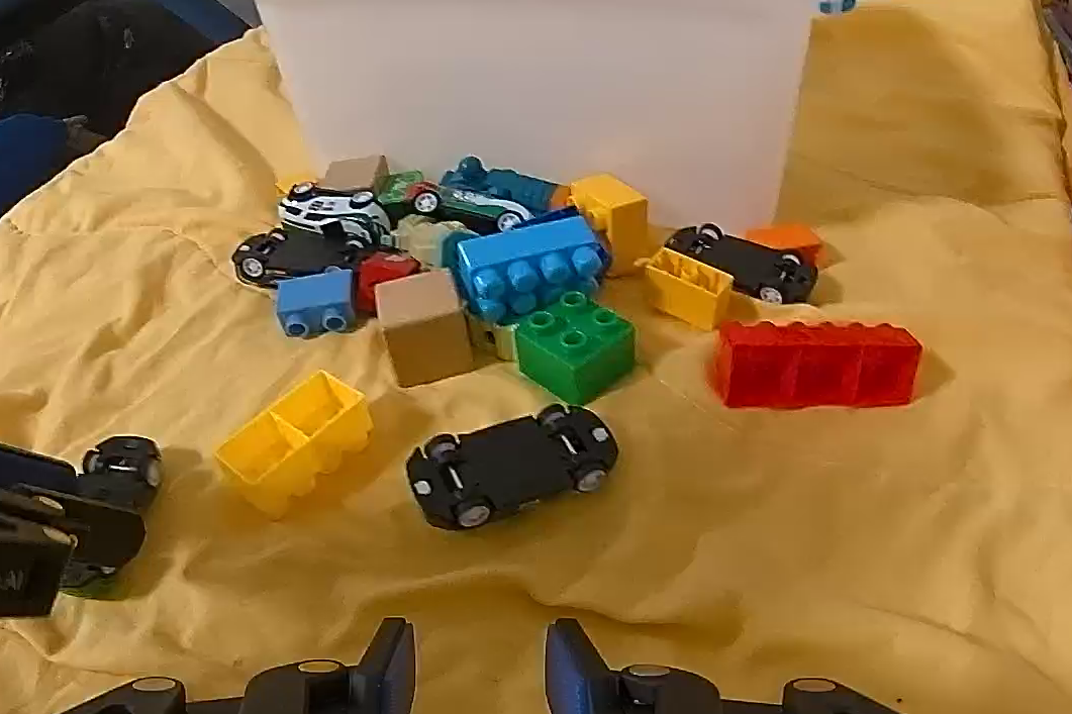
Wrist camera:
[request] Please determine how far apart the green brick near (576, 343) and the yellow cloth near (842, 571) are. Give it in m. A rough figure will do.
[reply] Roughly 0.12 m
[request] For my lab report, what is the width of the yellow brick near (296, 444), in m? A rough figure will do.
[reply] Roughly 0.03 m
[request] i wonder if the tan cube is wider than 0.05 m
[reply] Nope
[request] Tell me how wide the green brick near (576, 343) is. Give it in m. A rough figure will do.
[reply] Roughly 0.04 m
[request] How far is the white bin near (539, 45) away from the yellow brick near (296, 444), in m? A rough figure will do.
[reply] Roughly 0.19 m
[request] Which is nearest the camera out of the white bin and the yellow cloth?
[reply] The yellow cloth
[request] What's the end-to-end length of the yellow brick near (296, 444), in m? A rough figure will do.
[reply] Roughly 0.05 m
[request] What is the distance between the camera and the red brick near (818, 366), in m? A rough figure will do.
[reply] Roughly 0.24 m
